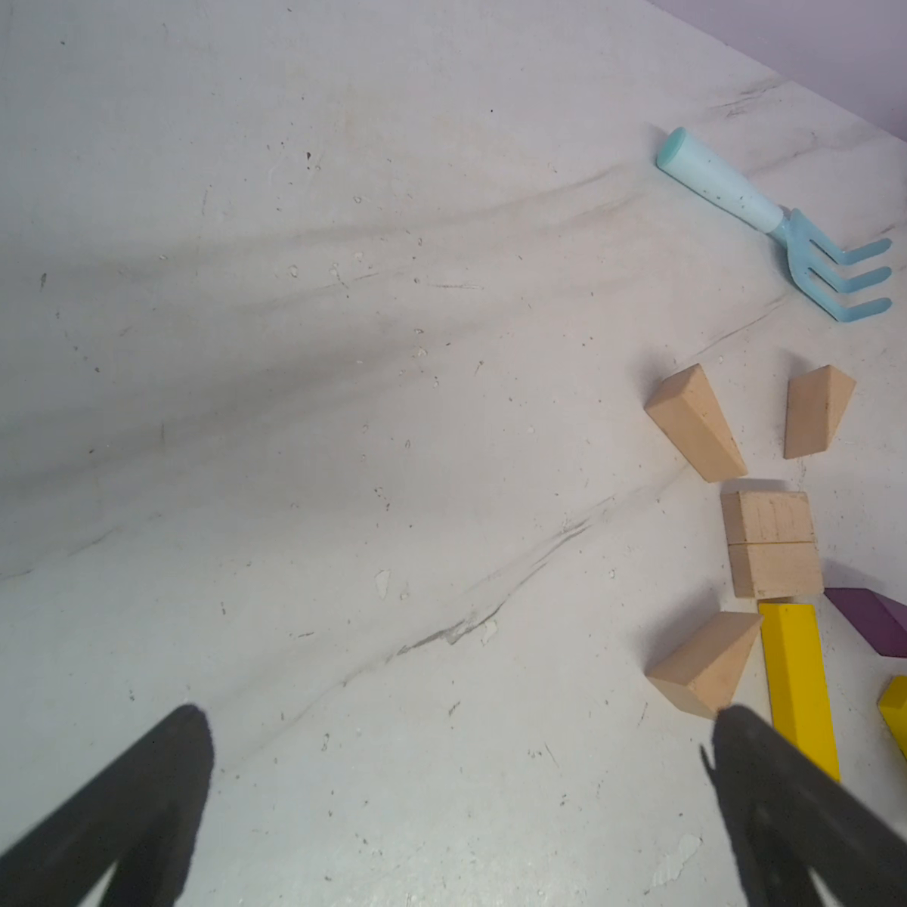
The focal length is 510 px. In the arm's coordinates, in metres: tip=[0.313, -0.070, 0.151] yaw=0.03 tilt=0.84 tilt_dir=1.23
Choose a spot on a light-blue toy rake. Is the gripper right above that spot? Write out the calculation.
Light-blue toy rake: pixel (683, 159)
Spot straight below the gripper: (347, 669)
Offset right in the image ≈ 0.200 m
Offset up in the image ≈ 0.297 m
Image right, in the arm's axes = (cos(yaw), sin(yaw)) = (cos(0.03), sin(0.03)) = (1.000, 0.030)
Image up, in the arm's axes = (-sin(yaw), cos(yaw)) = (-0.030, 1.000)
Move = offset right × image right + offset up × image up = 0.200 × (1.000, 0.030) + 0.297 × (-0.030, 1.000) = (0.191, 0.303) m
Target = tip + move = (0.313, -0.070) + (0.191, 0.303) = (0.504, 0.233) m
Distance to move = √(0.191² + 0.303²) = 0.358 m
Lined up (within 0.02 m)? 0.358 ≥ 0.02, so no
